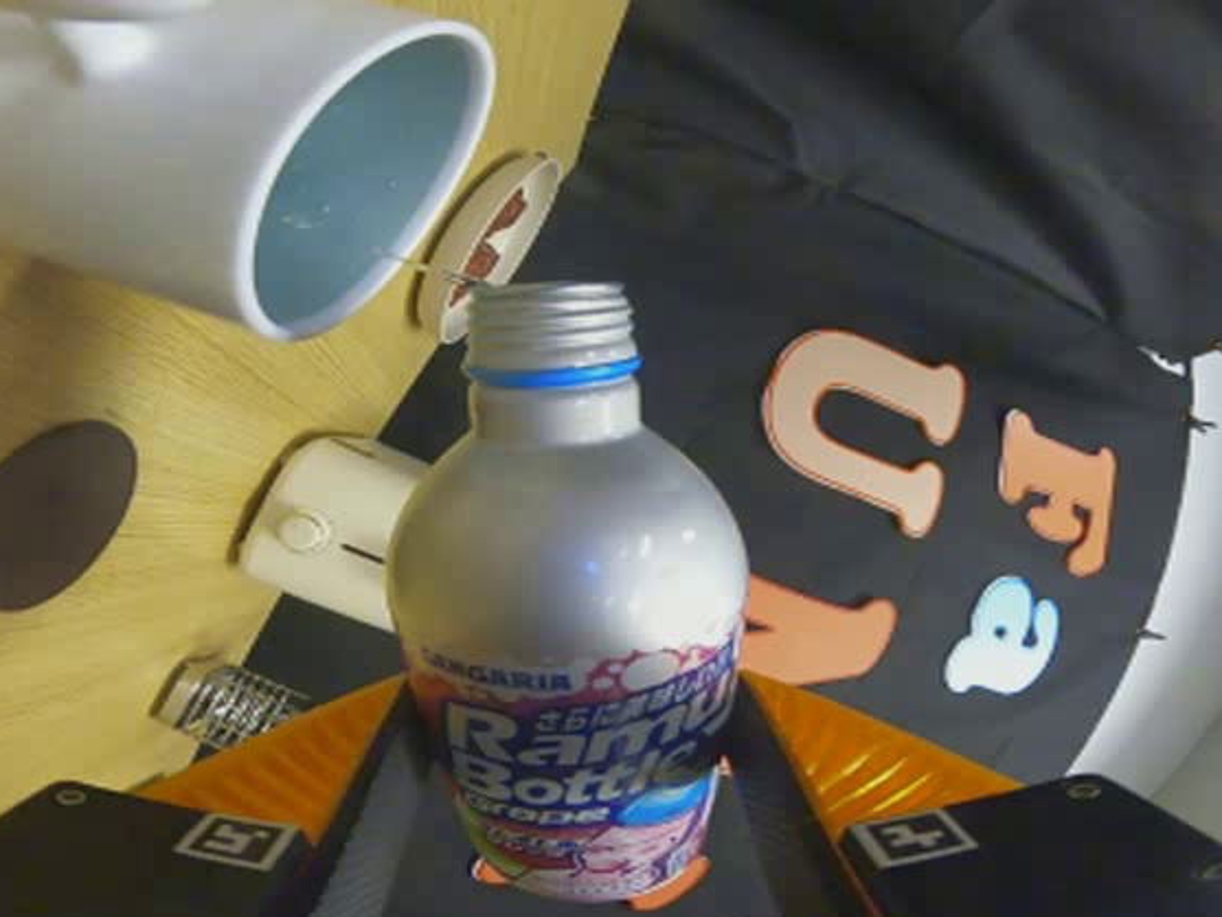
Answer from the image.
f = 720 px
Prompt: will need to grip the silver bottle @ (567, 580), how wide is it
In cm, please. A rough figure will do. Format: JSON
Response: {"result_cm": 6}

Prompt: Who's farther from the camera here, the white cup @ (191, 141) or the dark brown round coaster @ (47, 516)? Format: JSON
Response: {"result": "dark brown round coaster"}

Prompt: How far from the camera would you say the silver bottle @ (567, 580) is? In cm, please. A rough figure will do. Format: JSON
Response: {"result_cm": 10}

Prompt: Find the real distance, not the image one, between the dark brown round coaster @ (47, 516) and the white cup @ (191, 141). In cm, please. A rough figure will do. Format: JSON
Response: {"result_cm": 20}

